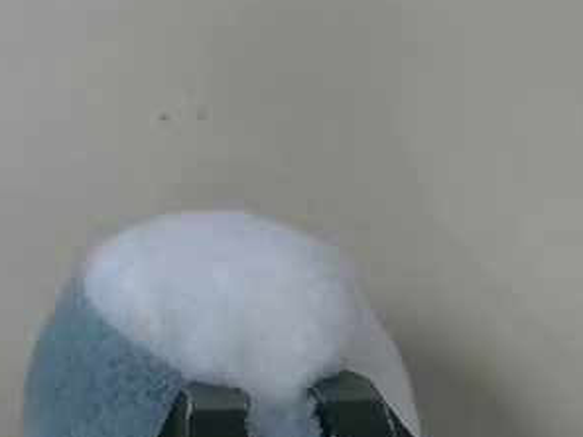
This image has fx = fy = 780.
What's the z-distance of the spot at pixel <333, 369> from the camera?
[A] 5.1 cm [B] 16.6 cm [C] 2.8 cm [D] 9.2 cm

[D] 9.2 cm

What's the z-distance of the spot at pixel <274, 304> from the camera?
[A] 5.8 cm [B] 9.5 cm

[B] 9.5 cm

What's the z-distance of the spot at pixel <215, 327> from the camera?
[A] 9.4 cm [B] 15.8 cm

[A] 9.4 cm

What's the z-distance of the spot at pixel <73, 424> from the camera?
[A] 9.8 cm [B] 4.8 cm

[A] 9.8 cm

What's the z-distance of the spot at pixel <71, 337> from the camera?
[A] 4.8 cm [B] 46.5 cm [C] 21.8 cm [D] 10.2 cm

[D] 10.2 cm

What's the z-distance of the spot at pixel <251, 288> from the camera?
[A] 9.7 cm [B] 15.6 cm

[A] 9.7 cm

